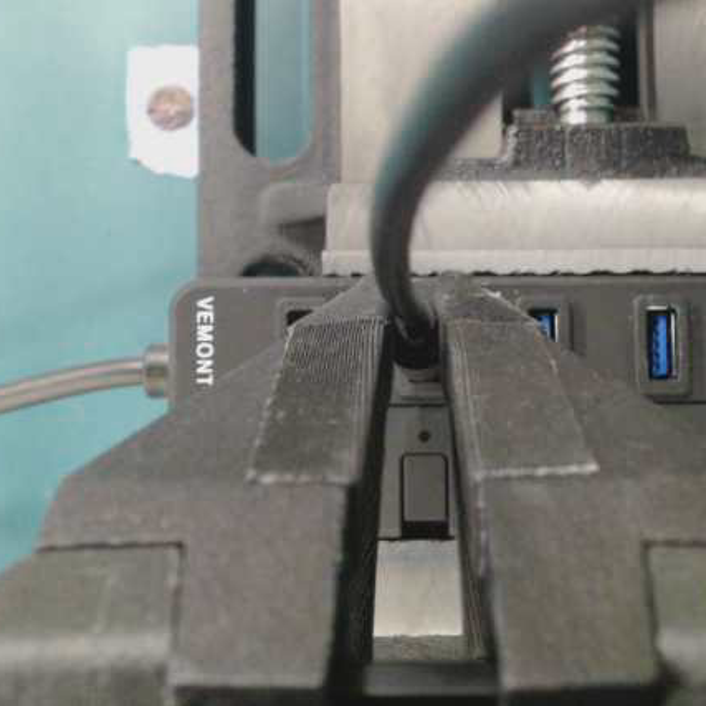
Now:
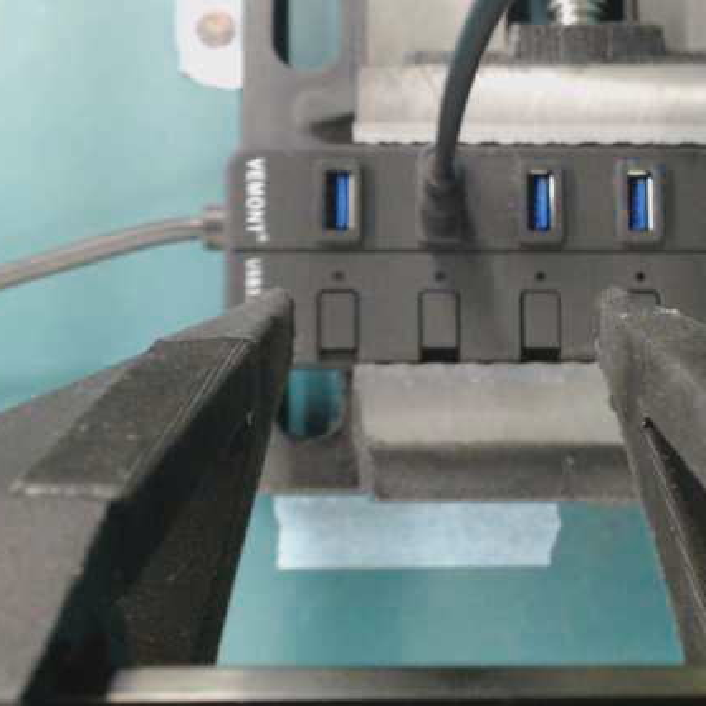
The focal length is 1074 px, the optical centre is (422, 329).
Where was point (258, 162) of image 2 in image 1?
[209, 301]
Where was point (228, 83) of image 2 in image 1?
[186, 172]
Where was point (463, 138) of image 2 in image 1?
[452, 267]
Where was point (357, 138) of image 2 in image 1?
[327, 268]
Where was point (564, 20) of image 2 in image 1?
[571, 119]
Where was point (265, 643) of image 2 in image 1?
out of view
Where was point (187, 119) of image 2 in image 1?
[139, 214]
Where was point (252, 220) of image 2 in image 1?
[201, 371]
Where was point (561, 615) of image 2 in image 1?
out of view
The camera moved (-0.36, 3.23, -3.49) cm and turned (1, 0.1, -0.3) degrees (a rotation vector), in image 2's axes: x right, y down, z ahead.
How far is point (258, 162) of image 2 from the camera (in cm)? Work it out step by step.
Match in image 1: (209, 301)
Lens distortion: small
Corrected for the turn = (209, 301) rotated by (-1, -0.1, 0.3) degrees = (207, 319)
Disparity in y = 319 - 162 = 157 px
Pixels from centre = 319 - 329 = -10 px
Depth = (focal length * move down - pixels from centre * move ahead) / disparity = (1074 * 3.23 - (-10) * (-3.49)) / 157 = (3469.02 - 34.9) / 157 = 3434.12 / 157 = 21.9 cm
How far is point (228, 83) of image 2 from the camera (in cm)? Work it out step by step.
Match in image 1: (186, 172)
Lens distortion: small
Corrected for the turn = (186, 172) rotated by (-1, -0.1, 0.3) degrees = (185, 190)
Disparity in y = 190 - 83 = 107 px
Pixels from centre = 190 - 329 = -139 px
Depth = (focal length * move down - pixels from centre * move ahead) / disparity = (1074 * 3.23 - (-139) * (-3.49)) / 107 = (3469.02 - 485.11) / 107 = 2983.91 / 107 = 27.9 cm
